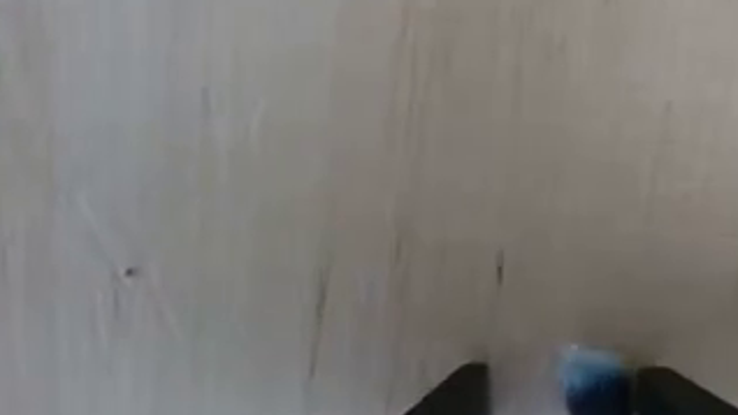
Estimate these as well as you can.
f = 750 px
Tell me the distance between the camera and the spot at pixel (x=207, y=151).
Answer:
10.1 centimeters
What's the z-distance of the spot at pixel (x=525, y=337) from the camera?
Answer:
10.1 centimeters
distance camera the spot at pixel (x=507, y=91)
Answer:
9.4 centimeters
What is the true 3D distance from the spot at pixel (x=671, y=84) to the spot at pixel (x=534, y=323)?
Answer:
3.6 centimeters
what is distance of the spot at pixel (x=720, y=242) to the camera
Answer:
9.5 centimeters
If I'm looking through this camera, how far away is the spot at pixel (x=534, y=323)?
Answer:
10.1 centimeters
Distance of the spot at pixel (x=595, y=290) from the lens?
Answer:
9.9 centimeters
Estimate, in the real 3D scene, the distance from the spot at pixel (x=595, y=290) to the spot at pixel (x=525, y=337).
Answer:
1.2 centimeters
